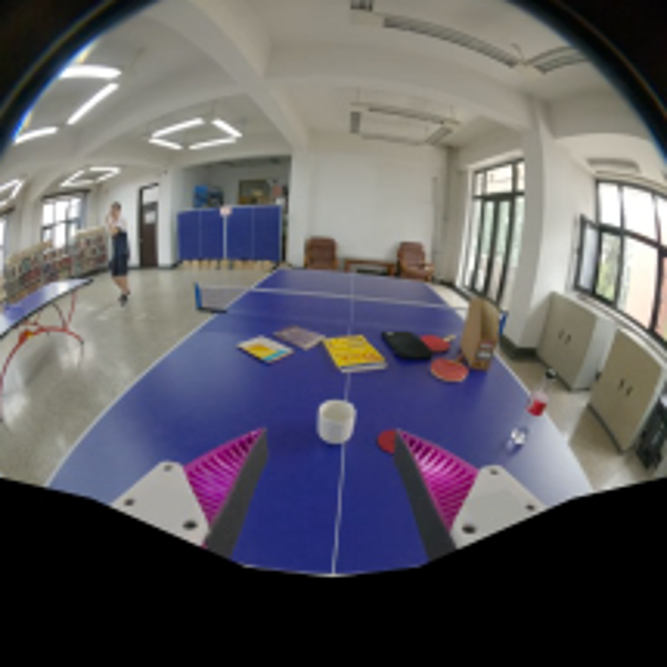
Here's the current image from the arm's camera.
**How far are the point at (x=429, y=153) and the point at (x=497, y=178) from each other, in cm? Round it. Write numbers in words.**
Two hundred six centimetres.

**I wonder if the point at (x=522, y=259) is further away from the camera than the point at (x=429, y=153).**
Nope.

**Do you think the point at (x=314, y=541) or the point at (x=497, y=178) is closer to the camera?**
The point at (x=314, y=541).

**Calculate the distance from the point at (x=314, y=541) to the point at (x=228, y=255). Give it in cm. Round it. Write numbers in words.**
Seven hundred centimetres.

